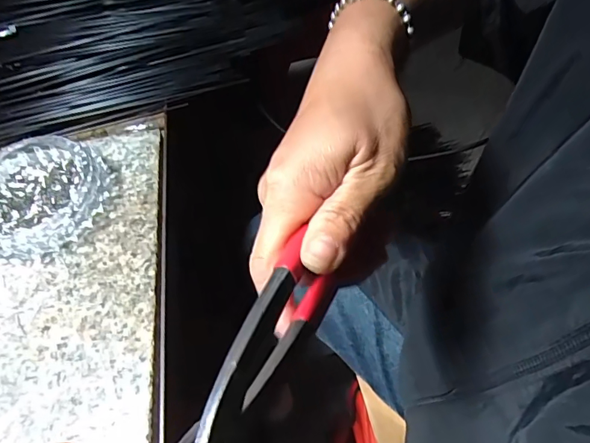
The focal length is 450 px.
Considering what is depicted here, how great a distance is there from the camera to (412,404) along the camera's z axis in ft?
1.30

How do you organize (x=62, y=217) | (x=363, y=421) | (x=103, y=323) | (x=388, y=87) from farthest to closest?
(x=363, y=421), (x=62, y=217), (x=103, y=323), (x=388, y=87)

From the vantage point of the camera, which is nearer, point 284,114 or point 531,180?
point 531,180

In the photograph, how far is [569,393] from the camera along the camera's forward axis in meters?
0.20

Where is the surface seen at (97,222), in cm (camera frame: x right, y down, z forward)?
(-17.1, 0.1, 39.4)

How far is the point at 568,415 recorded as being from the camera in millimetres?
204

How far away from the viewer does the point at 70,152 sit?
1.366 ft

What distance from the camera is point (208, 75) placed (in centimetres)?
51.0

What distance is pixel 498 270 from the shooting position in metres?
0.28

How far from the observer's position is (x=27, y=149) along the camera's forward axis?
42.8 centimetres

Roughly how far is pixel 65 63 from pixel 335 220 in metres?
0.49

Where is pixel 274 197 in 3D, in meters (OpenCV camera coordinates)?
(-0.009, -0.010, 0.191)

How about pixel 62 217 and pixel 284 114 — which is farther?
pixel 284 114

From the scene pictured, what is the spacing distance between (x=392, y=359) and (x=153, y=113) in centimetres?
37.4

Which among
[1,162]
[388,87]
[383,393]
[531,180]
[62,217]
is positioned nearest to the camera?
[388,87]

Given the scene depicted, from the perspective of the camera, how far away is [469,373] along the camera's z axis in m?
0.32

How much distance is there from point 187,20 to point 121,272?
0.35 meters

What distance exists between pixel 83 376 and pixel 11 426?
5.2 centimetres

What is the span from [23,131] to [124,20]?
190mm

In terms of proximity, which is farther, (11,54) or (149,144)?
(11,54)

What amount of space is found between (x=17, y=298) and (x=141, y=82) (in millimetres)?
273

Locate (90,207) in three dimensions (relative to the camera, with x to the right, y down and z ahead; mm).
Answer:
(-170, -12, 377)

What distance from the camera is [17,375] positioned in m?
0.32
